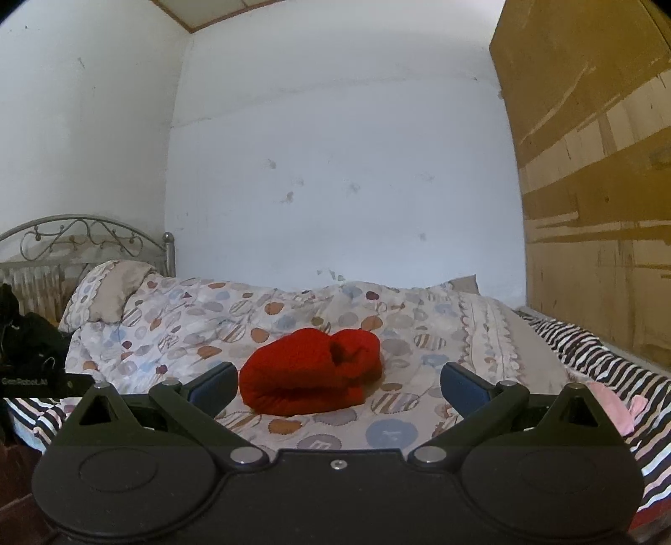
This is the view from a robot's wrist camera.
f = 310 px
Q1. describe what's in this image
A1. A two-jaw gripper faces a bed with a patterned cover and a bundled red cloth on it, with a scuffed white wall behind and a brown taped surface on the right.

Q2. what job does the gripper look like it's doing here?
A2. It looks like it's handling or tidying cloth items on a bed.

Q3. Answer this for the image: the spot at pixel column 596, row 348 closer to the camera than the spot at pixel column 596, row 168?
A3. yes

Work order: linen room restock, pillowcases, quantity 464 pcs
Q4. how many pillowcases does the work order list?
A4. 464 pcs

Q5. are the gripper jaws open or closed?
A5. The jaws are wide open.

